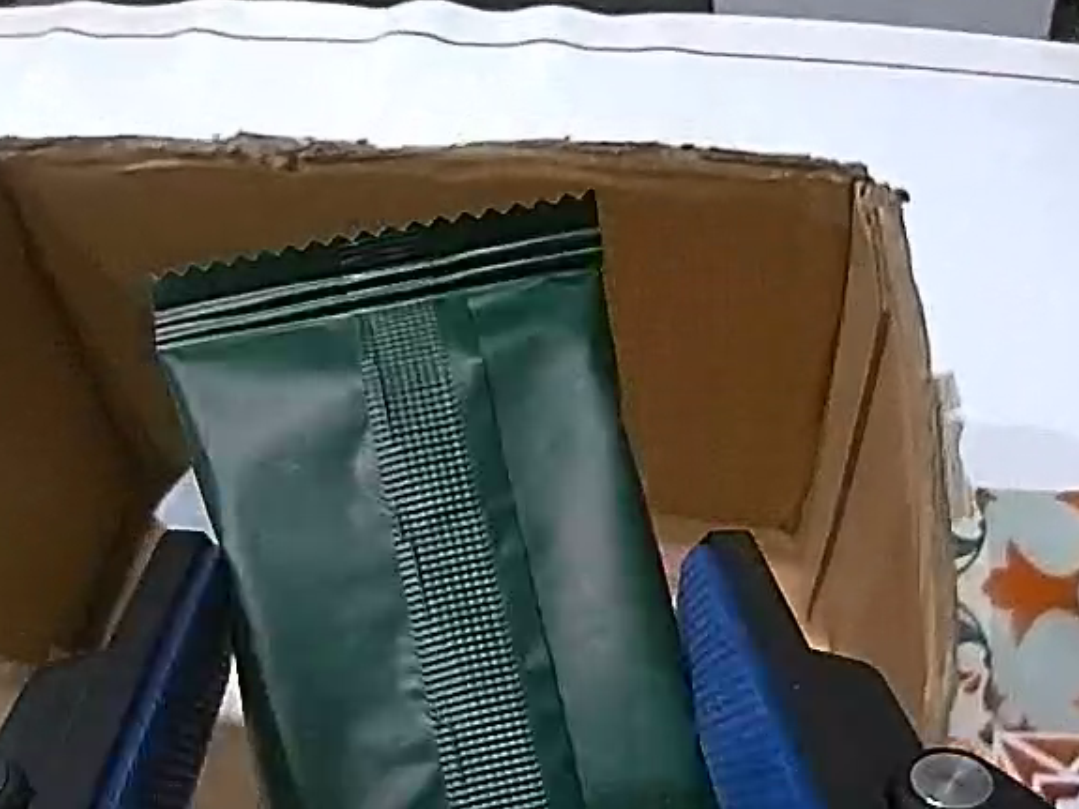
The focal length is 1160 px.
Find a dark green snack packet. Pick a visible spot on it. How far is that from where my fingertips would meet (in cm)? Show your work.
Where the fingertips would meet: pixel (465, 566), depth ≈ 12.9 cm
Dark green snack packet: pixel (456, 609), depth ≈ 11.3 cm
Forward = object depth − fingertip depth = 11.3 − 12.9 = -1.6 cm
Right of the fingertips ≈ -0.1 cm
Down from the fingertips ≈ 0.0 cm
Total distance = √(forward² + right² + down²) = √((-1.6)² + (-0.1)² + 0.0²) = 1.6 cm
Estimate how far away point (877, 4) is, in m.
1.37
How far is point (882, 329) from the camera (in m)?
0.24
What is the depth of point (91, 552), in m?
0.35
